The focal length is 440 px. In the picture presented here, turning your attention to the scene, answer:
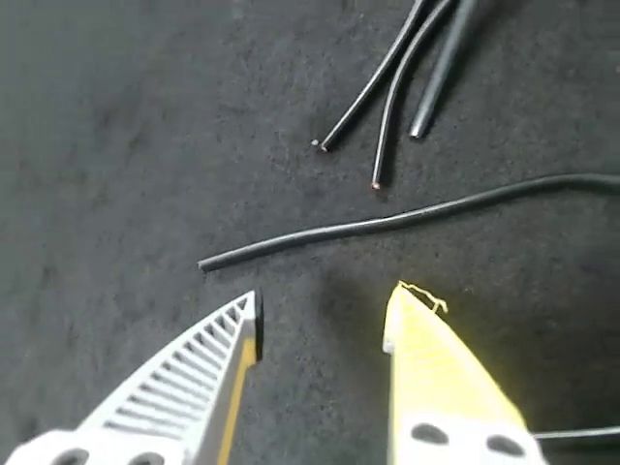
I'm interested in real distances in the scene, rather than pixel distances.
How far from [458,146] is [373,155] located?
0.082ft

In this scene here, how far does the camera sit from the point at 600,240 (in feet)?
0.38

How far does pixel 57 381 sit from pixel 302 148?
0.445ft

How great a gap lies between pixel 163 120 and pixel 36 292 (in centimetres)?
9.1

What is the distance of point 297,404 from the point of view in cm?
14.1

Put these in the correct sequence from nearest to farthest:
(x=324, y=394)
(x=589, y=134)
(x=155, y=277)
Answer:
(x=589, y=134) → (x=324, y=394) → (x=155, y=277)

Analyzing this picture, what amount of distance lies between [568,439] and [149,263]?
0.14 meters

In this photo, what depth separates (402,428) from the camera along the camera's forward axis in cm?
7.6

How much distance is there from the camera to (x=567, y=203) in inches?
4.66

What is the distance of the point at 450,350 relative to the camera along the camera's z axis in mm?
96

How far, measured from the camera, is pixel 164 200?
16.6cm

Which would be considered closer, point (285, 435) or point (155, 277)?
point (285, 435)

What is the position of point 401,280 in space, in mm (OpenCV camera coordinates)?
(31, 16, 133)

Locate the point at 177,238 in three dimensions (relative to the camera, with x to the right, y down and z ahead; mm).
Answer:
(-45, 4, 163)

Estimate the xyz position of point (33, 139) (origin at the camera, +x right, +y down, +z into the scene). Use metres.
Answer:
(-0.116, -0.038, 0.194)

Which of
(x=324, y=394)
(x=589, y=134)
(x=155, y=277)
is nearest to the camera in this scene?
(x=589, y=134)

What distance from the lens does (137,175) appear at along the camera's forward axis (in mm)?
172

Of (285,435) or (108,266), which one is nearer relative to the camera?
(285,435)

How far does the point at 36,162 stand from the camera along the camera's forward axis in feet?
0.63

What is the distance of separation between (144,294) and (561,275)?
5.40 inches

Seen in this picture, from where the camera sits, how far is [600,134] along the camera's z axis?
0.12m
